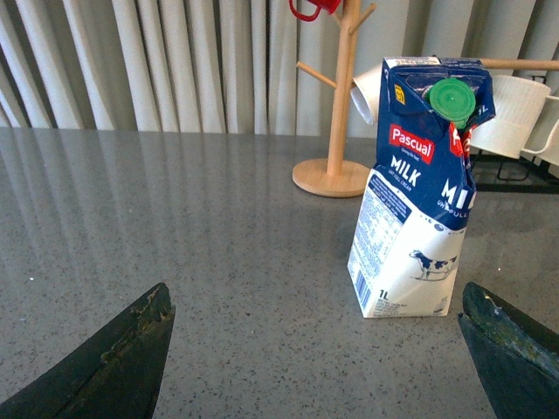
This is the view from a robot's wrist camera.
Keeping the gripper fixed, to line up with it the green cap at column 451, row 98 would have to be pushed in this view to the left.
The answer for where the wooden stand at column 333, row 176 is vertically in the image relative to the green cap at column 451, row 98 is down.
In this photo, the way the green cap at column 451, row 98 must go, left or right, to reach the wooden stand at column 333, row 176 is left.
